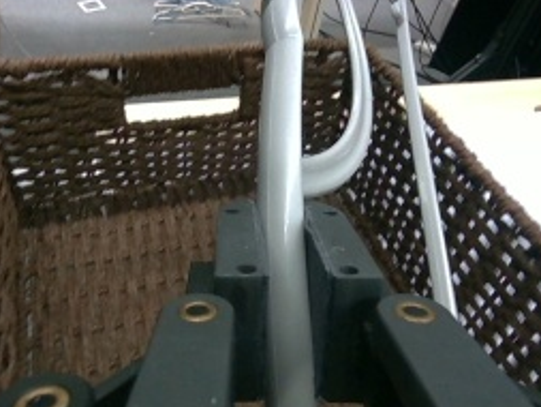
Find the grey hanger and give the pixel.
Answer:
(283, 228)

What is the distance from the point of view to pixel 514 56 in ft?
5.135

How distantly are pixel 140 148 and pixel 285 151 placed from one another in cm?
22.4

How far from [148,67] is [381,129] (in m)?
0.162

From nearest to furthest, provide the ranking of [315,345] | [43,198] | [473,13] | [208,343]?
[208,343]
[315,345]
[43,198]
[473,13]

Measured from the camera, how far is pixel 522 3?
1483 mm

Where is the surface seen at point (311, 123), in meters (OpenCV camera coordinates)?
(0.031, -0.063, 0.366)

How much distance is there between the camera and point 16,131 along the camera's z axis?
0.279 m

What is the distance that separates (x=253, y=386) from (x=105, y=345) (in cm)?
21.2

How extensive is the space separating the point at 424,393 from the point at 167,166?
30.4 centimetres

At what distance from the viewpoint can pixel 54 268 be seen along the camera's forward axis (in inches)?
11.54

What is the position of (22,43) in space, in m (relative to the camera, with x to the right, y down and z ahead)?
(-1.007, -0.647, 1.811)

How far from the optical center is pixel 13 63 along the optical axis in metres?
0.255

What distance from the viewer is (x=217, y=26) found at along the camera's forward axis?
7.118ft

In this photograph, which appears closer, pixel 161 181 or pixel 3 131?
pixel 3 131

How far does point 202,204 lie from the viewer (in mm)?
354

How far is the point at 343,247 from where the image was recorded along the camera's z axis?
3.55 inches

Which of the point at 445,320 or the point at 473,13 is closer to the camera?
the point at 445,320
